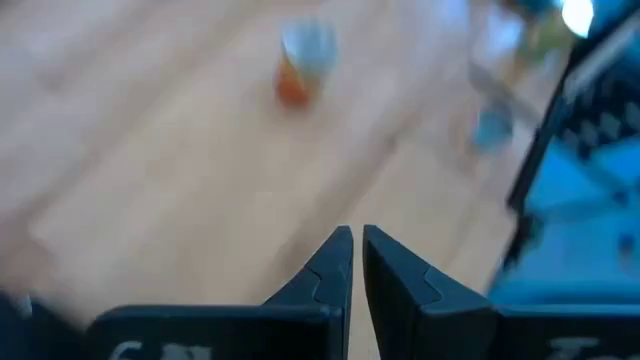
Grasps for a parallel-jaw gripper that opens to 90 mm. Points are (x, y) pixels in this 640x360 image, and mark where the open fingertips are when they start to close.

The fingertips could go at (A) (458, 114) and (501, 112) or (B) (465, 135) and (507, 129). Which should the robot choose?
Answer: B

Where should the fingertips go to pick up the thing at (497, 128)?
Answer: [[465, 119], [484, 157]]

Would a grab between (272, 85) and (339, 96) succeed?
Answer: No

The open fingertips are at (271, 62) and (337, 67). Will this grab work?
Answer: Yes

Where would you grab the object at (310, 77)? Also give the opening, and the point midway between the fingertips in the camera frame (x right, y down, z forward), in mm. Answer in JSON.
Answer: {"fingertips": [[271, 53], [336, 75]], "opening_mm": 86, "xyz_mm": [-23, -150, 411]}

